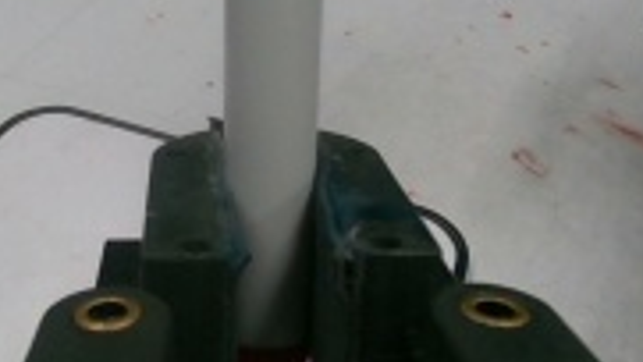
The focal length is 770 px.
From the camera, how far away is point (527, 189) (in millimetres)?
265

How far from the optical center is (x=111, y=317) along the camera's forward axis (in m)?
0.075

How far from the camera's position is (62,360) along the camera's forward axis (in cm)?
6.6

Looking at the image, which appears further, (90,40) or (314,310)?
(90,40)

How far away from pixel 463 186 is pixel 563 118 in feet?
0.194

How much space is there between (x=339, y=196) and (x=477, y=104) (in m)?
0.215

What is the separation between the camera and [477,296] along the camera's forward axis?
0.266ft

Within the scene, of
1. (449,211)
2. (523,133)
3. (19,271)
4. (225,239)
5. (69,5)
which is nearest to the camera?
(225,239)

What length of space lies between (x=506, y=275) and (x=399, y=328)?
15.7 cm

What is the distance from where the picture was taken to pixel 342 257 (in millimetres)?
84

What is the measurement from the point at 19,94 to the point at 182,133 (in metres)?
0.066

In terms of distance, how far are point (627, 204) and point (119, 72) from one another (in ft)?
0.612

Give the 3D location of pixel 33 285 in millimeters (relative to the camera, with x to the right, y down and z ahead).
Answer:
(-80, 29, 205)

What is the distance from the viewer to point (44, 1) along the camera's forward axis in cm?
33.5

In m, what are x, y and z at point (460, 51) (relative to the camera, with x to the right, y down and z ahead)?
(0.055, -0.052, 0.330)

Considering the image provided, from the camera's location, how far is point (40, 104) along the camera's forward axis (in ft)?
0.908

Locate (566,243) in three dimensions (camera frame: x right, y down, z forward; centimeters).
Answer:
(7.4, 2.0, 24.7)

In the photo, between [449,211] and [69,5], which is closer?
[449,211]

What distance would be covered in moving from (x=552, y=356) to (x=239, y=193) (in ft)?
0.141

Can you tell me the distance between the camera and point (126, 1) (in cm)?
34.0

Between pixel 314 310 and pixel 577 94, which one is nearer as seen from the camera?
pixel 314 310

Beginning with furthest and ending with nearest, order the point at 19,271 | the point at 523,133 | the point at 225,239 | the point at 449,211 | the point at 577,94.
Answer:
the point at 577,94, the point at 523,133, the point at 449,211, the point at 19,271, the point at 225,239

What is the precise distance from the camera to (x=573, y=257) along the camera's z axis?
243 mm
